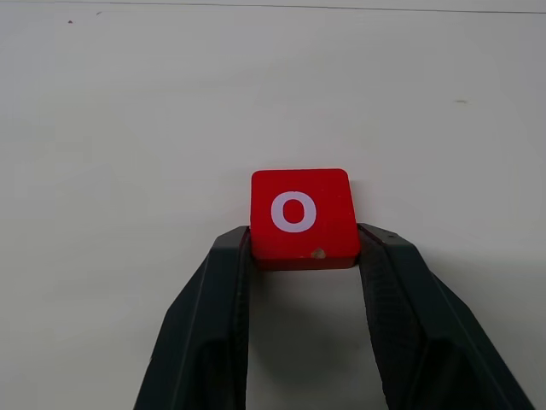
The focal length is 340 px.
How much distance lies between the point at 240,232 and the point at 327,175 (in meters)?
0.032

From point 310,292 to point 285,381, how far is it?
1.06 inches

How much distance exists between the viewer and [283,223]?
0.313 feet

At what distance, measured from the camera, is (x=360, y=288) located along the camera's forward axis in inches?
4.13

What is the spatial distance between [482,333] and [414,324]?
12mm

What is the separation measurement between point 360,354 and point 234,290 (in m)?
0.049

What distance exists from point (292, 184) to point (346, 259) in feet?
0.088

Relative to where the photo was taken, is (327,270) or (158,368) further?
(327,270)

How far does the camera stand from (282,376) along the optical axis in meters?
0.090

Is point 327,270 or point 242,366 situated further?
point 327,270

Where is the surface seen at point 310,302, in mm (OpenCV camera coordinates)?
(13, 30, 103)

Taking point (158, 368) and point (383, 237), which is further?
point (383, 237)

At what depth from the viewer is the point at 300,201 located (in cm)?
9.8

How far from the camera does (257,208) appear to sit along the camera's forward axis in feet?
0.320

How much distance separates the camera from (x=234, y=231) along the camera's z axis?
9.3 centimetres

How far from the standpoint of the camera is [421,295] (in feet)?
0.212

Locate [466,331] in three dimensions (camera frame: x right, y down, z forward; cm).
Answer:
(3.6, 2.3, 6.0)

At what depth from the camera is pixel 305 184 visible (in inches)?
3.97

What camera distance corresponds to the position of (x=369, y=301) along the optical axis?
8.5 centimetres

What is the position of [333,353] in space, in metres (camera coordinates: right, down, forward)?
(0.018, 0.042, 0.094)

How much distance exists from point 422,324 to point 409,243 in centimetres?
2.2
